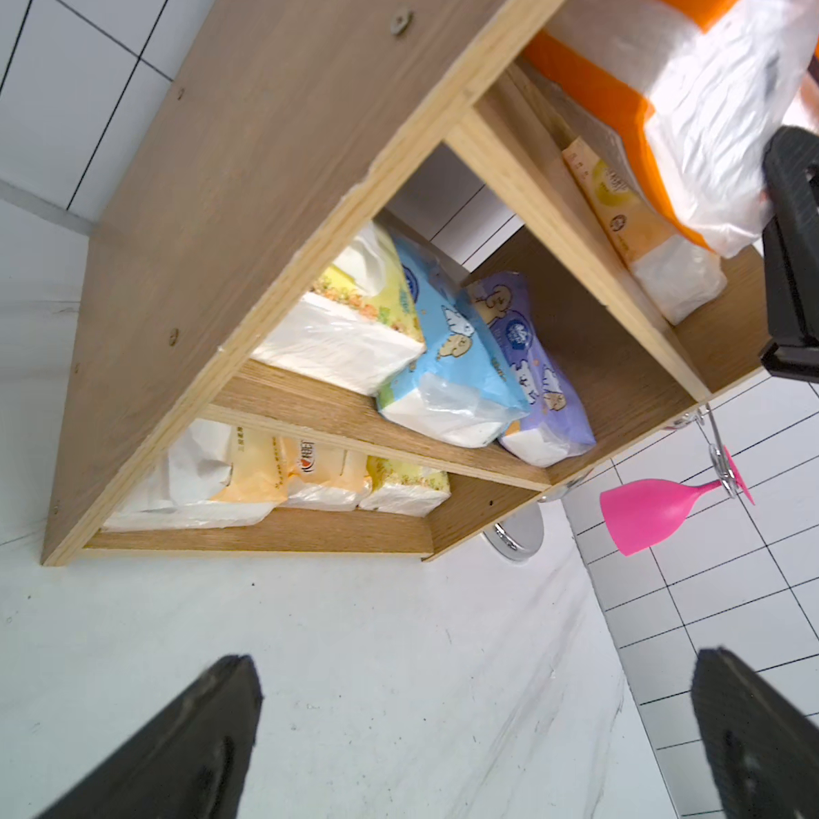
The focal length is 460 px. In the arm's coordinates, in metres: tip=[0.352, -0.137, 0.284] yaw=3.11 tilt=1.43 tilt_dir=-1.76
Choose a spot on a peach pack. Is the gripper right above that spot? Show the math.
Peach pack: at (637, 228)
Spot straight below the gripper: below the picture
Gap right in the picture ~ 0.083 m
Gap up in the picture ~ 0.265 m
Picture right, in the arm's axes = (cos(yaw), sin(yaw)) = (cos(3.11), sin(3.11)) = (-1.000, 0.032)
Picture up, in the arm's axes = (-sin(yaw), cos(yaw)) = (-0.032, -1.000)
Move = gap right * picture right + gap up * picture up = 0.083 * (-1.000, 0.032) + 0.265 * (-0.032, -1.000) = (-0.091, -0.262) m
Goal = tip + move = (0.352, -0.137) + (-0.091, -0.262) = (0.261, -0.399) m
Distance to move = sqrt((-0.091)**2 + (-0.262)**2) = 0.277 m
Lined up (within 0.02 m)? 0.277 >= 0.02, so no
